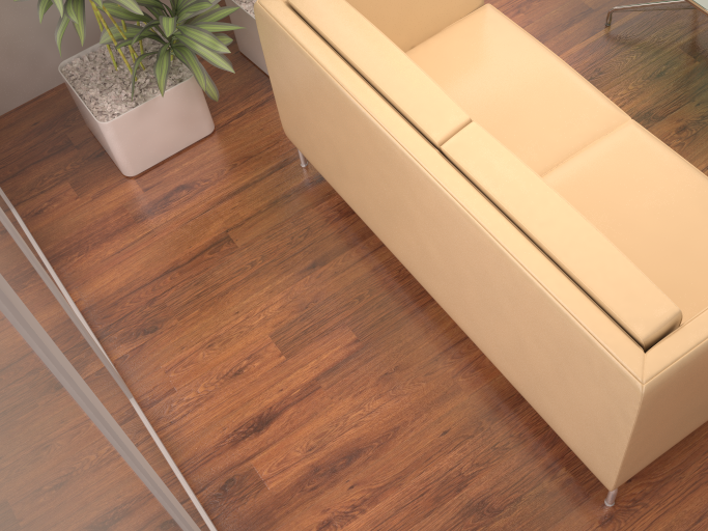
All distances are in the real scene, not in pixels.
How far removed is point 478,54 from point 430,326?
974mm

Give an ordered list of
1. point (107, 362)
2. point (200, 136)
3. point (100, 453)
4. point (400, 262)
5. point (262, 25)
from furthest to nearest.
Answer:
1. point (200, 136)
2. point (400, 262)
3. point (262, 25)
4. point (107, 362)
5. point (100, 453)

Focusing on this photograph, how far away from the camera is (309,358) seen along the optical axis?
314 centimetres

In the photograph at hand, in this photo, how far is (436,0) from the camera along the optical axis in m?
3.33

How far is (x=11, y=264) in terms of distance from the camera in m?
1.51

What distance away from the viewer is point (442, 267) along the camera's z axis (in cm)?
278

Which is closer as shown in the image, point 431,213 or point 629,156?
point 431,213

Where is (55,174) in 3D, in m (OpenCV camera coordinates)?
(-1.21, -0.36, 3.79)

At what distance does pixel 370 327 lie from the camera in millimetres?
3185

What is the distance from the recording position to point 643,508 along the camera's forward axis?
2.69 m

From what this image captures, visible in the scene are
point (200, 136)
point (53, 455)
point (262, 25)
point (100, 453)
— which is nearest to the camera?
point (53, 455)

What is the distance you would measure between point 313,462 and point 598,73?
199 cm

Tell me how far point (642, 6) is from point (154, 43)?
6.47ft

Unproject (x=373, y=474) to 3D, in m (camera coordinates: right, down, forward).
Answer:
(0.06, 0.66, 2.86)

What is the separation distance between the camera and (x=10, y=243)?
1897mm

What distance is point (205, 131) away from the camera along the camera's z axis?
378cm

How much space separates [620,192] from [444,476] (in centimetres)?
105

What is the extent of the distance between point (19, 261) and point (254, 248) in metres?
1.71

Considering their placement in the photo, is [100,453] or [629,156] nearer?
[100,453]

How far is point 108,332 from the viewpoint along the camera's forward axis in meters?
3.31

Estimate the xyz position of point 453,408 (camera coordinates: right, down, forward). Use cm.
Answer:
(33, 47, 297)

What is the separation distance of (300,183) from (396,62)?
0.99m
